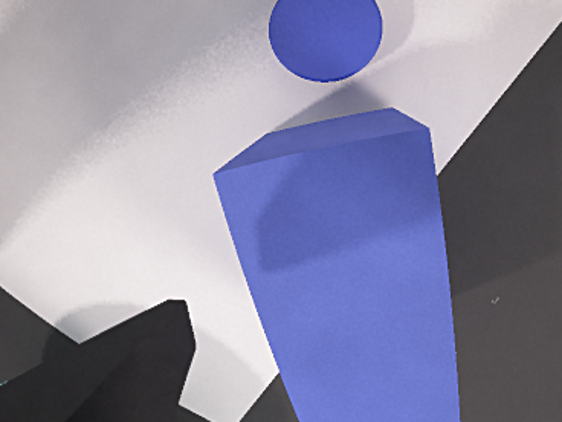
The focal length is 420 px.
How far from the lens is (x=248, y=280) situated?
0.116 m

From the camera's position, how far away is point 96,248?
214mm

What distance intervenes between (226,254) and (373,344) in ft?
0.342

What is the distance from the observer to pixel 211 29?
0.567 feet

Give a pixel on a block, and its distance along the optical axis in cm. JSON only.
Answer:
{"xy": [348, 272], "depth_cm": 11.1}

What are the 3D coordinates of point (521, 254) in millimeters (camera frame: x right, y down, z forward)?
(121, 20, 186)

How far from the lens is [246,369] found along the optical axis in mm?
225

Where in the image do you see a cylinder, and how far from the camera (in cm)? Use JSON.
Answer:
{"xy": [326, 28], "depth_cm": 14.7}

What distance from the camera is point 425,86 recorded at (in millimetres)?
167

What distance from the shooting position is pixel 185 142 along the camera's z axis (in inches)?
7.48

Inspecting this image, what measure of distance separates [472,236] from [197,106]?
143 millimetres

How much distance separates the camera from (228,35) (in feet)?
0.567

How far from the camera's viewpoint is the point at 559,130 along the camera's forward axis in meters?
0.164

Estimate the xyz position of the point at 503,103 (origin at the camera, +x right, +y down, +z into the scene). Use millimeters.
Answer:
(97, -52, 166)
